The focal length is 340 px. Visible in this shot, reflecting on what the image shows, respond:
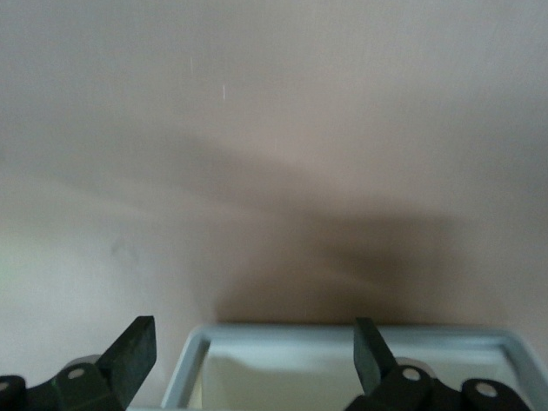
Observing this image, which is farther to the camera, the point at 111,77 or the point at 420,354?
the point at 420,354

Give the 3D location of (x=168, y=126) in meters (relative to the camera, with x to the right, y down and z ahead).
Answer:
(-0.073, -0.054, 0.232)

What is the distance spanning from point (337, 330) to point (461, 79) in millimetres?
221

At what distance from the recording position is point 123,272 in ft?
1.020

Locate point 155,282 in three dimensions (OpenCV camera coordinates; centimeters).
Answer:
(-11.0, 7.2, 31.1)

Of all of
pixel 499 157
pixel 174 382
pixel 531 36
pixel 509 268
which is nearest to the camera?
pixel 531 36

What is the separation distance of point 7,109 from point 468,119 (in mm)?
314

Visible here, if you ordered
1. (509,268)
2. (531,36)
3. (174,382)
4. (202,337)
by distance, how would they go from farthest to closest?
(202,337) > (174,382) > (509,268) > (531,36)

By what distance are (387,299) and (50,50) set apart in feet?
0.999

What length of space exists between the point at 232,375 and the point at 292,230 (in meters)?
0.154

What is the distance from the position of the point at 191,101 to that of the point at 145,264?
15.8cm

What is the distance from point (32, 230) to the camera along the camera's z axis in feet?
0.991

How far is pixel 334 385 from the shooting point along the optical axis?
30.2cm

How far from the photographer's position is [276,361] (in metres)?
0.300

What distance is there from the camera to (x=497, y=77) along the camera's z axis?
0.613ft

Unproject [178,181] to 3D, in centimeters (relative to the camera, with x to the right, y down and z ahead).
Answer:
(-7.1, -1.8, 25.3)

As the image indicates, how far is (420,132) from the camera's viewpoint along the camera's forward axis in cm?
20.8

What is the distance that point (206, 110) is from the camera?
0.223m

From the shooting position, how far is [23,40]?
219mm

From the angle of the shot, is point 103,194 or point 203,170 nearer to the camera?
point 203,170

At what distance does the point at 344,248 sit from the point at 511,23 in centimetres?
16.8

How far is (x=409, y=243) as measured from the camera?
0.815 feet

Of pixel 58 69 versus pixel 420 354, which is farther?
pixel 420 354
